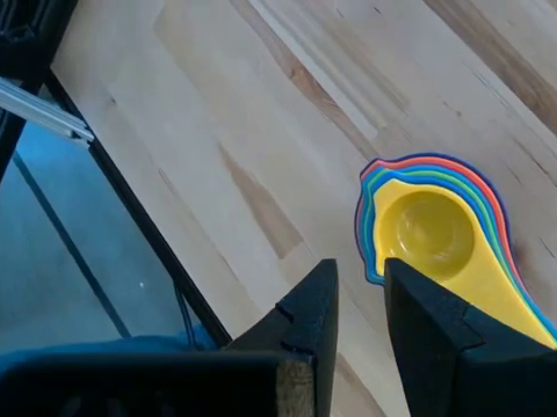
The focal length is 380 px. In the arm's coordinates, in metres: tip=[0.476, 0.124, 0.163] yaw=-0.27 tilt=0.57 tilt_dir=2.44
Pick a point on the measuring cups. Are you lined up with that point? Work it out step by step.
Measuring cups: pixel (432, 232)
Where the gripper would land: (444, 224)
Offset right in the picture ≈ -0.007 m
Offset up in the picture ≈ -0.005 m
Picture right, in the arm's axes = (cos(yaw), sin(yaw)) = (cos(-0.27), sin(-0.27)) = (0.964, -0.267)
Picture up, in the arm's axes = (-sin(yaw), cos(yaw)) = (0.267, 0.964)
Move = offset right * picture right + offset up * picture up = -0.007 * (0.964, -0.267) + (-0.005) * (0.267, 0.964) = (-0.008, -0.003) m
New position = tip + move = (0.476, 0.124) + (-0.008, -0.003) = (0.468, 0.121) m
Length of the move = sqrt((-0.008)^2 + (-0.003)^2) = 0.009 m
Lined up (within 0.02 m)? 0.009 < 0.02, so yes
